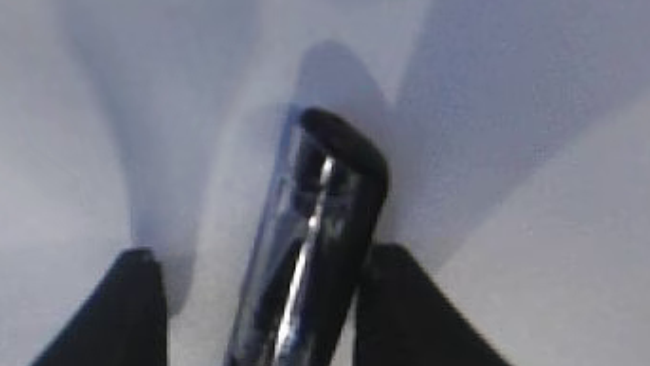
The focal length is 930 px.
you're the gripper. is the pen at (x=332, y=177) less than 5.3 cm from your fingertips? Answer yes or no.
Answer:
Yes.
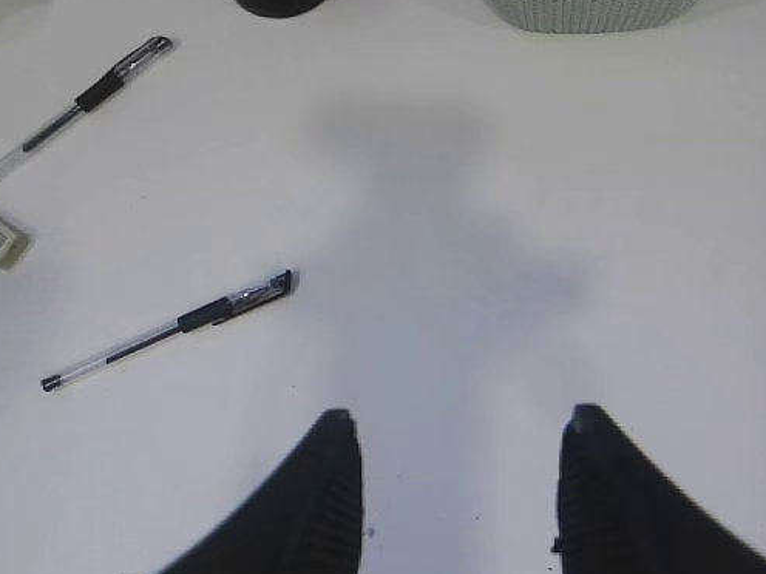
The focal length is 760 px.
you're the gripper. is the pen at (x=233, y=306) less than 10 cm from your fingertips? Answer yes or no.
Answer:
No.
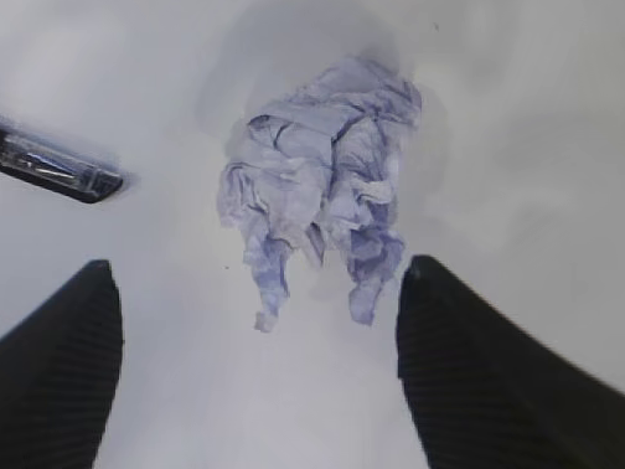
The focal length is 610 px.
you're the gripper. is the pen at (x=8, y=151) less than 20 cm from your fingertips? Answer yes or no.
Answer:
Yes.
